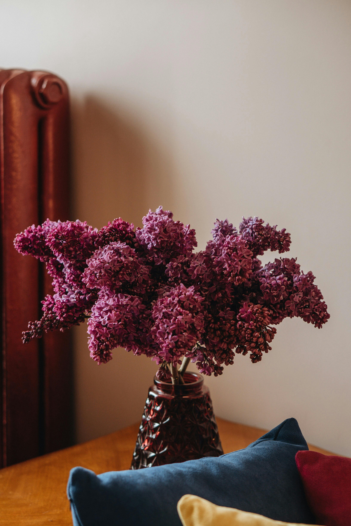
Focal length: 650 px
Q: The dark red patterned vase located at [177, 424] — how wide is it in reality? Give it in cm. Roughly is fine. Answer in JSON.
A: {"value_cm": 13}
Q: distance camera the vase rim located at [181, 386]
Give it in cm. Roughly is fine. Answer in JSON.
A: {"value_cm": 90}
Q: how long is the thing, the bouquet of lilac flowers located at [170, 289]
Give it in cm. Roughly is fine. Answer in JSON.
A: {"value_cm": 39}
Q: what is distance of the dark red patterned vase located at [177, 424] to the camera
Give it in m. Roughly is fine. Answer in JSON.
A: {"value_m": 0.89}
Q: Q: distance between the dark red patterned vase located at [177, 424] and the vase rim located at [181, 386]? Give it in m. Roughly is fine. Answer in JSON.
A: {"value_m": 0.05}
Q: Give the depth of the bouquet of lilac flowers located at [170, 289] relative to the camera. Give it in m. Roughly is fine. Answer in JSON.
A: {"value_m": 0.81}
